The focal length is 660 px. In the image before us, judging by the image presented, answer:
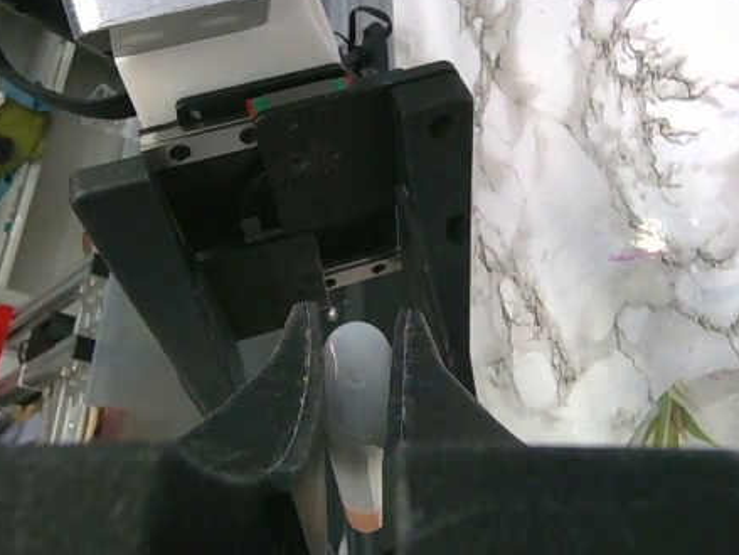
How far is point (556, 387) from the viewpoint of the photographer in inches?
14.68

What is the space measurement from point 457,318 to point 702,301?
7.47 inches

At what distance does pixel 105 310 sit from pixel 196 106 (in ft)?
2.40

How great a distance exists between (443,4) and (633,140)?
0.26m

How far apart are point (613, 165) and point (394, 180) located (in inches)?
9.18

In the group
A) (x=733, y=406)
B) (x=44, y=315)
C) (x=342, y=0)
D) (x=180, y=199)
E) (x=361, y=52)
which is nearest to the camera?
(x=180, y=199)

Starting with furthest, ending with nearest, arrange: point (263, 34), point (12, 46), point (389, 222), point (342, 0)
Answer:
point (12, 46)
point (342, 0)
point (389, 222)
point (263, 34)

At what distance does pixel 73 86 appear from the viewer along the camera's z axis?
2.51 meters

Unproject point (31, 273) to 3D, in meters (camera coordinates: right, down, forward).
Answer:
(-1.026, -0.015, 2.039)

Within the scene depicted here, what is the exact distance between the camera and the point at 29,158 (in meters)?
2.14

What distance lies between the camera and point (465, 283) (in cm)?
20.3

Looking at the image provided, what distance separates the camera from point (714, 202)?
13.35 inches

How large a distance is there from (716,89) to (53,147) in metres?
2.27

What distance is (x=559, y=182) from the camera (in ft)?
1.36

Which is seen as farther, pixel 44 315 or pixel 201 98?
pixel 44 315

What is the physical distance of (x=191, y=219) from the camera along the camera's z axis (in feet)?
0.67

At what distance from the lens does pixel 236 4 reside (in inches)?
5.48

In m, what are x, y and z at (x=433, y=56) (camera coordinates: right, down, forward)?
(0.054, -0.189, 0.550)

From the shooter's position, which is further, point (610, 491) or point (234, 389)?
point (234, 389)

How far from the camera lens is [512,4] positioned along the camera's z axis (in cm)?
50.0

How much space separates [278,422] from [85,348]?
81.9 cm

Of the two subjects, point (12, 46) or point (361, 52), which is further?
point (12, 46)

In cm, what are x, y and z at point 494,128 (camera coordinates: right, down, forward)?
(9.1, -10.8, 47.2)
